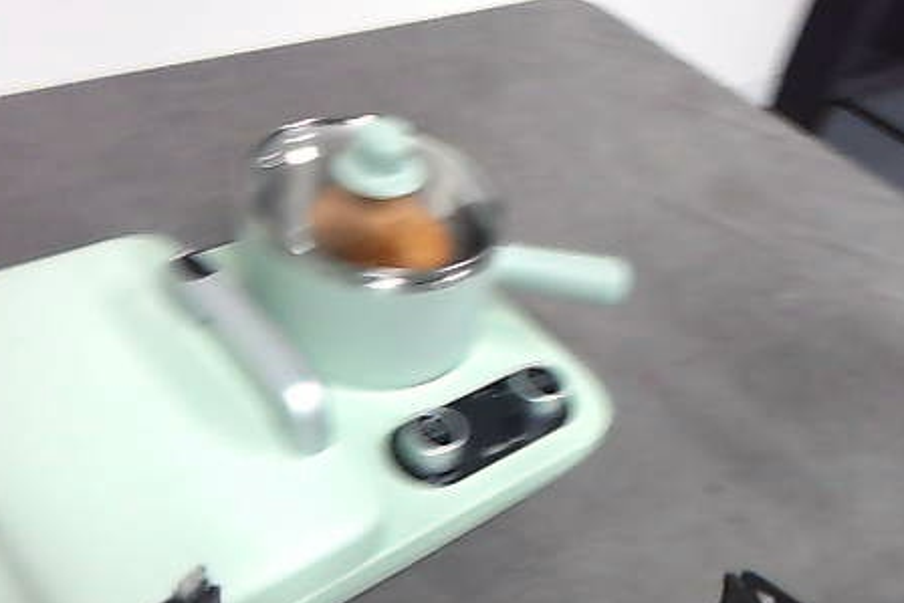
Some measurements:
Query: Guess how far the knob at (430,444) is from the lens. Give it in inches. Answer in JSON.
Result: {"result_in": 19.8}
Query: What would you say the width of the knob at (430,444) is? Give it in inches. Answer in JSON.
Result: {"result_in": 1.8}
